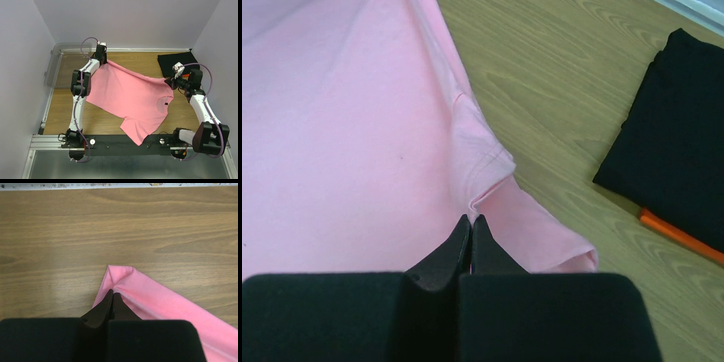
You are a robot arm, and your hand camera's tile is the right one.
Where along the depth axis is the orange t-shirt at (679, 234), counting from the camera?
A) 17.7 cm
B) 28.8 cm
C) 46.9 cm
B) 28.8 cm

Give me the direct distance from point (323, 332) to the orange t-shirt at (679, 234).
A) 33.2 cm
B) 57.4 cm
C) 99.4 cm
A) 33.2 cm

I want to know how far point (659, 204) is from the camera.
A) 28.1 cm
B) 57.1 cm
A) 28.1 cm

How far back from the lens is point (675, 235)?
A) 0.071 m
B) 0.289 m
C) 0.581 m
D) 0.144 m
B) 0.289 m

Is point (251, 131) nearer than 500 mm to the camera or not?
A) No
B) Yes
B) Yes

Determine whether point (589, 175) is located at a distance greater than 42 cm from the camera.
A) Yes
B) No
B) No

